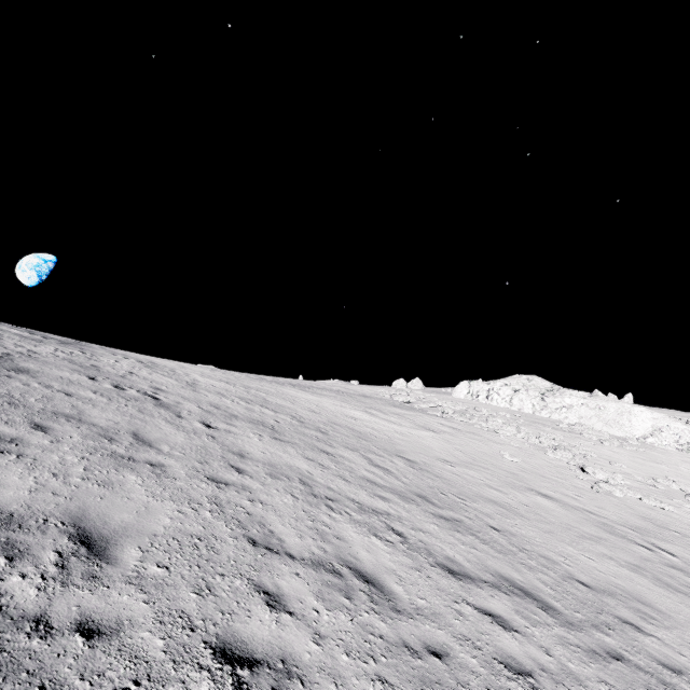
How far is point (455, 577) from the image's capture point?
272 inches

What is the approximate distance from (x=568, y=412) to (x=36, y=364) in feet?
138

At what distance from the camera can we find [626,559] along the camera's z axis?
11352mm

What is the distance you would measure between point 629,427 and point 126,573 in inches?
1608

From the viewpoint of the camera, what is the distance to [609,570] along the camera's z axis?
396 inches

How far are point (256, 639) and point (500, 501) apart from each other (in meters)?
12.1

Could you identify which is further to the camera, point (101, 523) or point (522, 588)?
point (522, 588)

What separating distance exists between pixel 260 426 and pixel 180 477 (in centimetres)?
655

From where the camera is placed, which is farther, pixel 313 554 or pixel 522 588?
pixel 522 588

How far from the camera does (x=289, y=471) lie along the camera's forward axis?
9.57 metres

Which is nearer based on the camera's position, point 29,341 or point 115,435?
point 115,435

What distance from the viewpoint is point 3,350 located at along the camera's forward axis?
12555mm

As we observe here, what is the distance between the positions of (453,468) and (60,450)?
1458cm

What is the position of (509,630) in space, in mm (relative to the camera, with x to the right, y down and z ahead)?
(2764, 4795, 5801)

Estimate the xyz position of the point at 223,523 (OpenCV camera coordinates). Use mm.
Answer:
(-2059, 3028, 5855)

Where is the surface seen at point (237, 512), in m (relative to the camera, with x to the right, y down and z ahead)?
(-1.99, 3.11, 6.40)

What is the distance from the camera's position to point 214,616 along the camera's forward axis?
388 cm

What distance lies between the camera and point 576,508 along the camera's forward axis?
1518 centimetres

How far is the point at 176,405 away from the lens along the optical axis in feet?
41.2

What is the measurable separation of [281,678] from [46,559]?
2.86 meters

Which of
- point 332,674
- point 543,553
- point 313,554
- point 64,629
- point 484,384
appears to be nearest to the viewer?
point 64,629

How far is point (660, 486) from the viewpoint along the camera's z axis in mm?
21250

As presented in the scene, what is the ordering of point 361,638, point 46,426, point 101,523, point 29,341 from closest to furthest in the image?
point 361,638 → point 101,523 → point 46,426 → point 29,341
